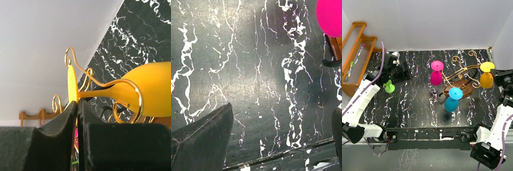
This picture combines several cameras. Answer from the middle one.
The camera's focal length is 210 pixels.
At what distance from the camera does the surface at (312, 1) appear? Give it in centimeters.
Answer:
41.7 cm.
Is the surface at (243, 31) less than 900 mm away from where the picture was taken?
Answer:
Yes.
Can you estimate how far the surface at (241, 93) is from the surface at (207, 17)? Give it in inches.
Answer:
5.9 in.
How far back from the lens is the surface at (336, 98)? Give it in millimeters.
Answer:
494 mm.
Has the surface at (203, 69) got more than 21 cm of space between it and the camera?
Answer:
Yes.
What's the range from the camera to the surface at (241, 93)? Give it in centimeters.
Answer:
41.2 cm.
